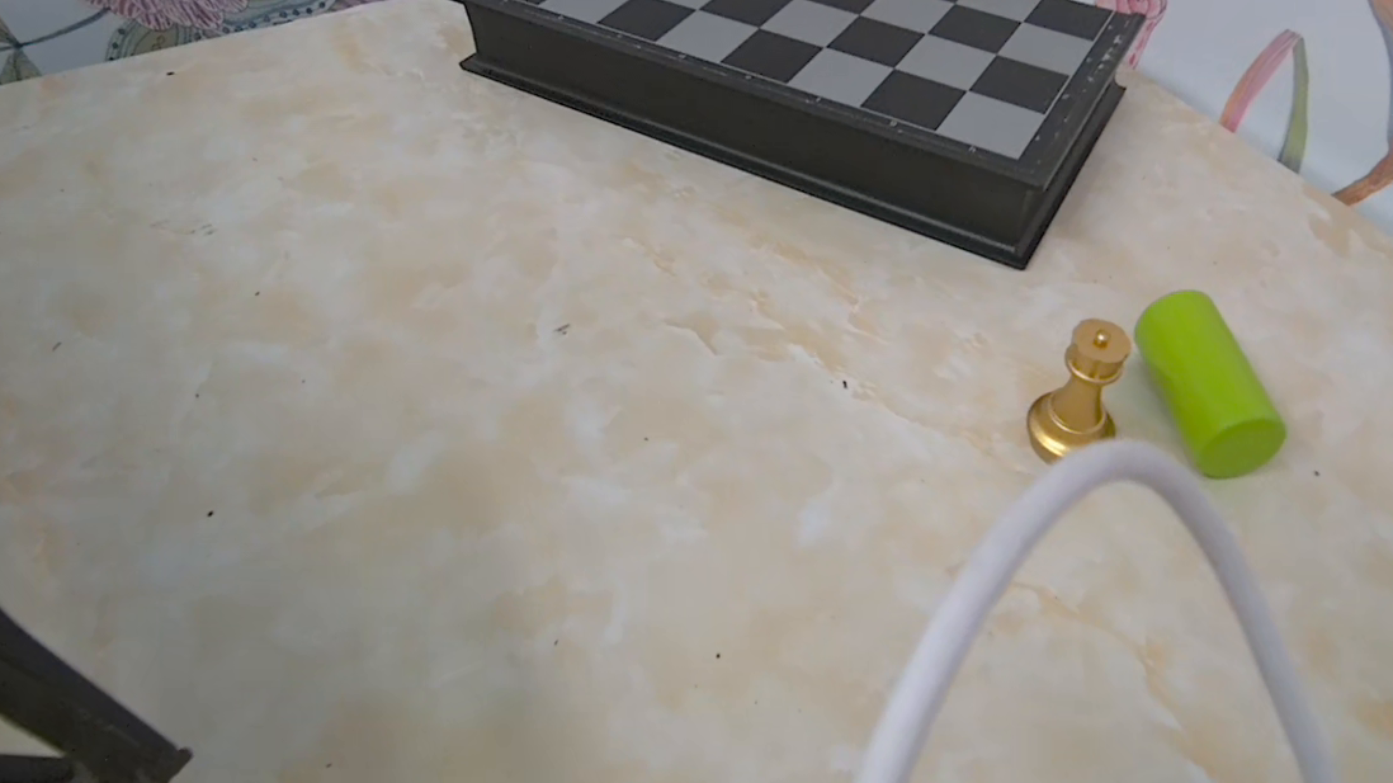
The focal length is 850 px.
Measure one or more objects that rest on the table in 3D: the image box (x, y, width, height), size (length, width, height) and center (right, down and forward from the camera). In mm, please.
gold chess piece: [1026, 319, 106, 144]; [24, 16, 45]; [124, 3, 264] mm

